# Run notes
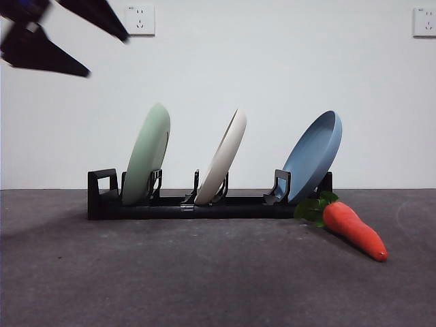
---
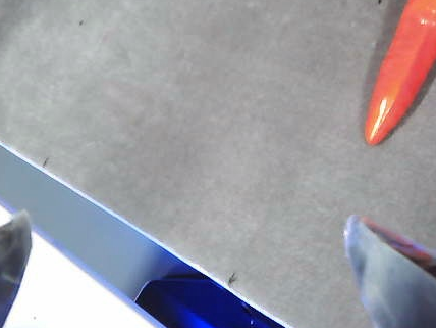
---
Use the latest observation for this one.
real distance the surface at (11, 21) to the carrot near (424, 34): 43.9 centimeters
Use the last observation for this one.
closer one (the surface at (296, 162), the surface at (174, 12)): the surface at (296, 162)
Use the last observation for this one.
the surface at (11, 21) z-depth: 52.0 centimeters
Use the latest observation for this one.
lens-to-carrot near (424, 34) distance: 31.8 centimeters
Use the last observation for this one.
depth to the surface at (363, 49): 36.3 centimeters
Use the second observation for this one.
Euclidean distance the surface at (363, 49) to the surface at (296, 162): 10.4 centimeters
